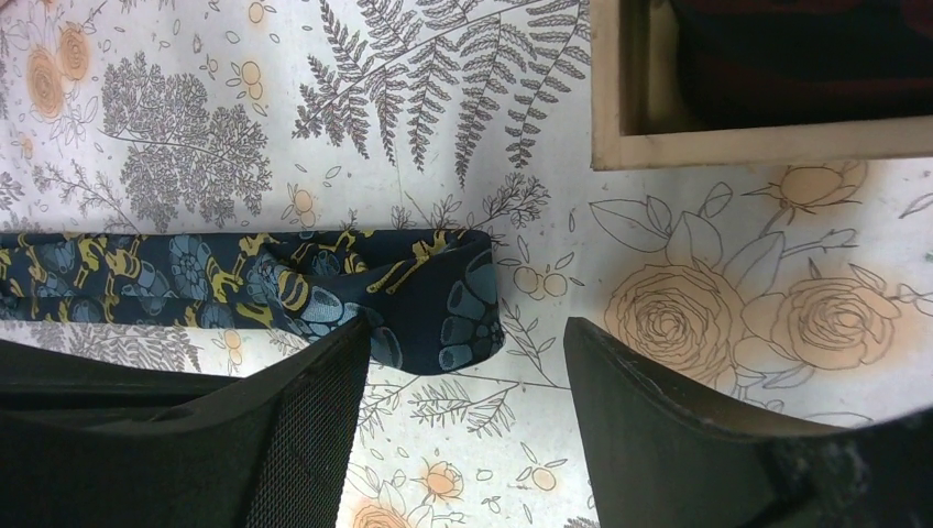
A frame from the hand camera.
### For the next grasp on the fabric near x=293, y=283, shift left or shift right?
left

